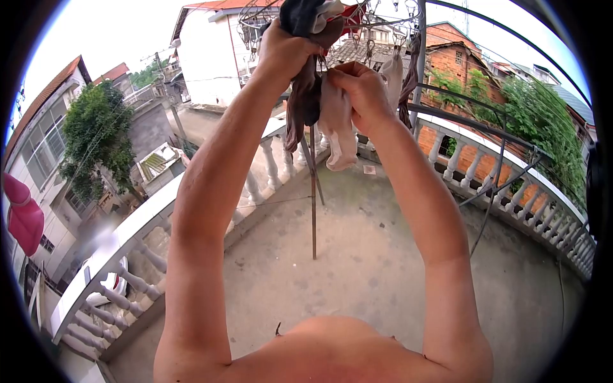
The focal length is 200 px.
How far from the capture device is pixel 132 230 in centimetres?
82.4

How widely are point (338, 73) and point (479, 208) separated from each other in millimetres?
2775

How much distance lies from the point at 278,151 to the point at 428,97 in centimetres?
564.5

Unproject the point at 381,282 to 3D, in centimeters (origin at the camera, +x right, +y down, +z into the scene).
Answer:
(61.7, 72.7, 134.5)

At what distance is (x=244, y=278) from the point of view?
4.710 feet

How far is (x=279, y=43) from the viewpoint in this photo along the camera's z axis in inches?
7.32

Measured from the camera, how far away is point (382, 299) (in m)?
1.233

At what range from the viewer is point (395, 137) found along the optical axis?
0.737 feet

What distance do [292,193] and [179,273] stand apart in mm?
1801

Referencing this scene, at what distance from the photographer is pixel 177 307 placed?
146 mm

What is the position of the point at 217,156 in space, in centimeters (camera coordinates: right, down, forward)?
(-9.3, -3.8, 19.7)

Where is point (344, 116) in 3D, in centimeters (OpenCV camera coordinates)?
(6.1, -11.0, 27.1)

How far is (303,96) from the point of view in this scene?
0.251 meters

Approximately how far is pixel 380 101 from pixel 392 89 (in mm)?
126

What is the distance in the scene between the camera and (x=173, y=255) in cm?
18.1

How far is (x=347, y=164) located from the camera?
13.28 inches

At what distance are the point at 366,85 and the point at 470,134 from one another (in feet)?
6.357
